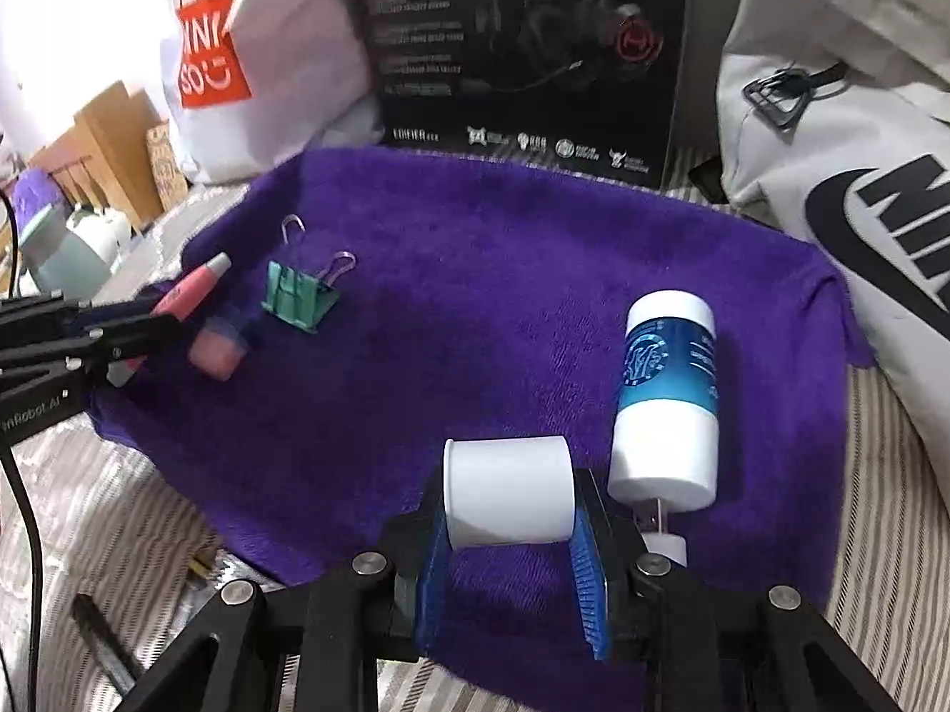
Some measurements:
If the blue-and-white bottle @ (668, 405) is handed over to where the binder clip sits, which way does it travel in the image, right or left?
left
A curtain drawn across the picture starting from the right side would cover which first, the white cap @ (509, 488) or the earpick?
the white cap
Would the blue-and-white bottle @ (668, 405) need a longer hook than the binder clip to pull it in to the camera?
no
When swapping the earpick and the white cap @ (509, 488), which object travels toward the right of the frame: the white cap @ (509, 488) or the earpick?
the earpick
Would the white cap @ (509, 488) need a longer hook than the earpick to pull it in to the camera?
no
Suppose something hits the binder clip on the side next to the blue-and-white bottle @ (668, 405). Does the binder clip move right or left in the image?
left
